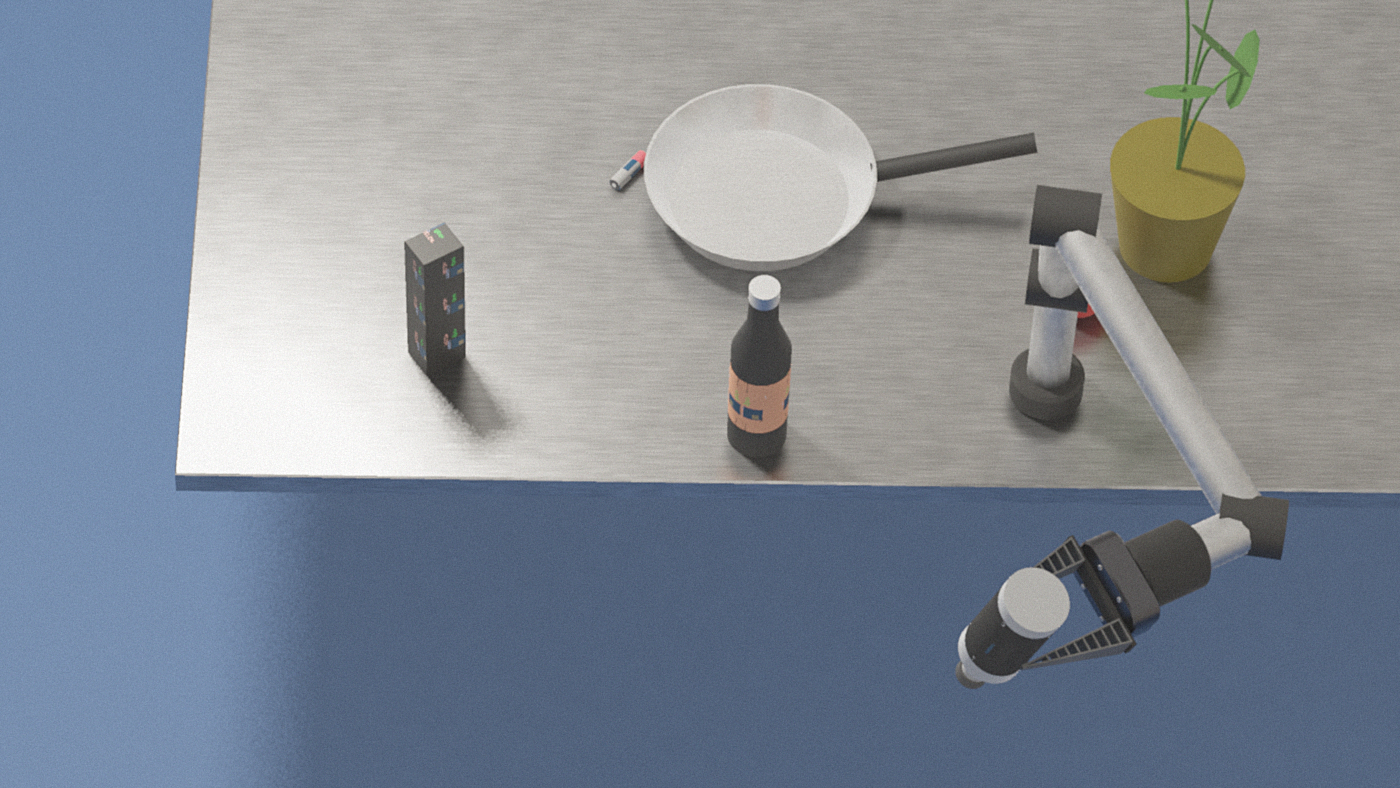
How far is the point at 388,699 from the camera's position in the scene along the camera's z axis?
19.208 feet

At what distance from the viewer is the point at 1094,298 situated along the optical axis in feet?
15.66

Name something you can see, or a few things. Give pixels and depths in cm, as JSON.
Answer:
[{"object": "battery", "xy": [628, 170], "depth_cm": 533.6}, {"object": "pan", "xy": [778, 174], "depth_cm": 535.1}]

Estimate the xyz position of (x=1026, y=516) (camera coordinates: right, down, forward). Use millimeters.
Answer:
(383, 144, 6038)

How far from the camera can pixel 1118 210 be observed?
5.23 metres

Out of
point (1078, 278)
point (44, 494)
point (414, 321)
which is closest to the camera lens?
point (1078, 278)

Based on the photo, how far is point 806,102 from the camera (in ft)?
17.61

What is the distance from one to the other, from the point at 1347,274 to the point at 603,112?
0.79 m

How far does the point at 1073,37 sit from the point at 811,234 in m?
0.40

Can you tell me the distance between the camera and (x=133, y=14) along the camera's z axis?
6.49m

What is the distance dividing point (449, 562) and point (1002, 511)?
0.65 m

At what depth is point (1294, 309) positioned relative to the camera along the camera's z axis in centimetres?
526.1

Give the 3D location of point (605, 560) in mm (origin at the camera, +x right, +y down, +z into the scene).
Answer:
(-110, 194, 5983)

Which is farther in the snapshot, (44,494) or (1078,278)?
(44,494)

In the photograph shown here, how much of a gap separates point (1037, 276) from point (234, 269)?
840 mm

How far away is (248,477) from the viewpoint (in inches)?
200.83

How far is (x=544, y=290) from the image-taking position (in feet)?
17.23

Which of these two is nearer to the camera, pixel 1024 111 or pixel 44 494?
pixel 1024 111
